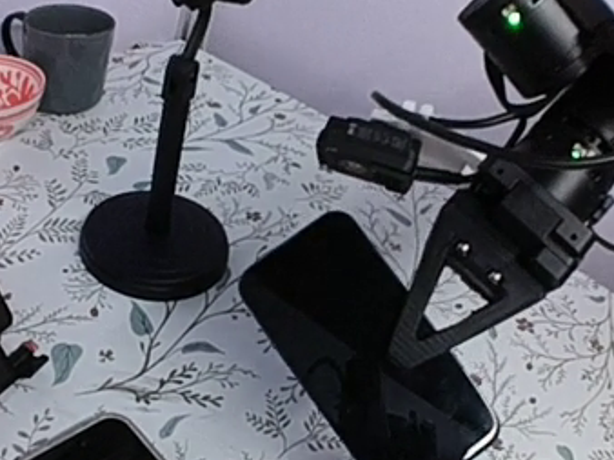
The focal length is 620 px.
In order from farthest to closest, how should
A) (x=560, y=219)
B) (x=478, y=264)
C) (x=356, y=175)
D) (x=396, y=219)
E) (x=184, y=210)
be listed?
1. (x=396, y=219)
2. (x=184, y=210)
3. (x=356, y=175)
4. (x=478, y=264)
5. (x=560, y=219)

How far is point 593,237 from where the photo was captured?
0.853 ft

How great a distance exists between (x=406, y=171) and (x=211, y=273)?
181mm

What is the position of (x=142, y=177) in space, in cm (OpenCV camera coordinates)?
(-14.3, -4.7, 52.6)

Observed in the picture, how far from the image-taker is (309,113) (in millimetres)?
717

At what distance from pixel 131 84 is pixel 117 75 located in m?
0.029

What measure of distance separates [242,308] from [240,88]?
371 mm

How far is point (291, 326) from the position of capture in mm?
308

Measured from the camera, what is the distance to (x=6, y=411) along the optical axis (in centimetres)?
31.2

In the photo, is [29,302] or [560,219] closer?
[560,219]

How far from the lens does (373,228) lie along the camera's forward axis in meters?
0.558

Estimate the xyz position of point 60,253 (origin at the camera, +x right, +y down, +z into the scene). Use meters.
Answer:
(-0.178, 0.015, 0.424)

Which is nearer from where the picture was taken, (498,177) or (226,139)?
(498,177)

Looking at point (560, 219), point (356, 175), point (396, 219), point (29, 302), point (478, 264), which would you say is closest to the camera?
point (560, 219)

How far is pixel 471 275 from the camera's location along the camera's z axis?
0.996ft

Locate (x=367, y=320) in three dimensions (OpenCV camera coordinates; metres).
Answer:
(0.030, 0.045, 0.306)

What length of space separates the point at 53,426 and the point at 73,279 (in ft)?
0.400

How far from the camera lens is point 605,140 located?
291mm

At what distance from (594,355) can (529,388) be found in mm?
102

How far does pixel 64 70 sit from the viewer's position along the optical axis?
0.542m

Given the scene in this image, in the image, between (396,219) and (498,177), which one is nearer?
(498,177)

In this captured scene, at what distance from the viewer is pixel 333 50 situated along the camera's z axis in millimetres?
742

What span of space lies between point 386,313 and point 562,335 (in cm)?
27.7
